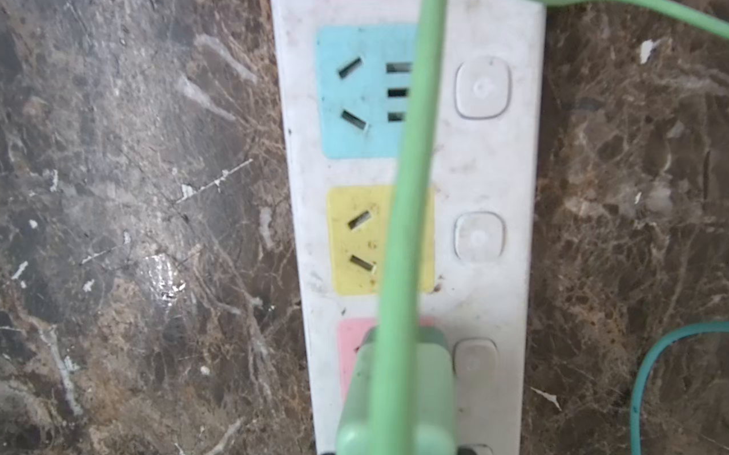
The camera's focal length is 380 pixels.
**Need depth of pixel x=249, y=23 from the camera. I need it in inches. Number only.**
5.6

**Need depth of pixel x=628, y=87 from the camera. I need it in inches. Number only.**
5.4

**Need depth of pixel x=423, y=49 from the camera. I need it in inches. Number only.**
4.2

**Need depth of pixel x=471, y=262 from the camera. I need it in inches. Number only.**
4.8

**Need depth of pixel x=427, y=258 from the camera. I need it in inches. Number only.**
4.8

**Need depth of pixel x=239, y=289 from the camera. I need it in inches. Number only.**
6.4

